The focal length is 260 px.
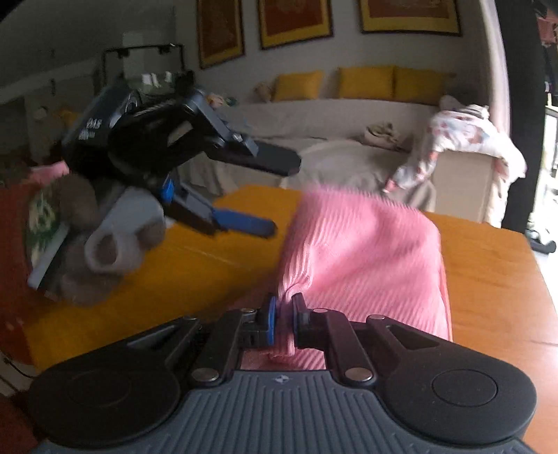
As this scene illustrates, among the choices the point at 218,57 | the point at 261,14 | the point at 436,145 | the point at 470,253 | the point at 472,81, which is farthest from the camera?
the point at 218,57

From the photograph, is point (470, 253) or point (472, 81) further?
point (472, 81)

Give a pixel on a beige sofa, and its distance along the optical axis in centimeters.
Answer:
(349, 119), 148.1 centimeters

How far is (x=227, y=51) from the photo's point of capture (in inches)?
79.32

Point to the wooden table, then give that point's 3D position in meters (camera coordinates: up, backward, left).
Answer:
[488,265], at (-0.036, -0.257, -0.266)

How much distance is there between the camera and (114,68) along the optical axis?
2.003 m

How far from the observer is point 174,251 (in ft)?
1.107

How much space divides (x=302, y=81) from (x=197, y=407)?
2025mm

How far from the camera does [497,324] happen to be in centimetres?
17.9

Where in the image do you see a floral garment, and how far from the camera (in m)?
[464, 143], 0.625 m

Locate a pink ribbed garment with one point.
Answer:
[366, 251]

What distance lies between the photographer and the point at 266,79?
1.925m

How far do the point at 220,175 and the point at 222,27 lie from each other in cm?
180.8

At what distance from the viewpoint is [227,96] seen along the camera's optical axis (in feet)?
7.333

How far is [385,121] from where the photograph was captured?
1333 mm

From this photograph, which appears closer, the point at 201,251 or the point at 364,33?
the point at 201,251

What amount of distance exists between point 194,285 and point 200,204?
0.101 meters

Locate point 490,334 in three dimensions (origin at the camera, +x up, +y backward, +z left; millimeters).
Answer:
(-90, -172, -193)

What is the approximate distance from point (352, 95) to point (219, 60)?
1.497 m

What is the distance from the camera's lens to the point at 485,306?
20.3cm

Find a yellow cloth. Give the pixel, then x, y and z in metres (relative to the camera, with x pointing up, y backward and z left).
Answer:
(195, 258), at (-0.027, -0.320, 0.110)

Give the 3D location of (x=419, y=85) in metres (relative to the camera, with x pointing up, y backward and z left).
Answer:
(0.914, -1.208, -0.821)
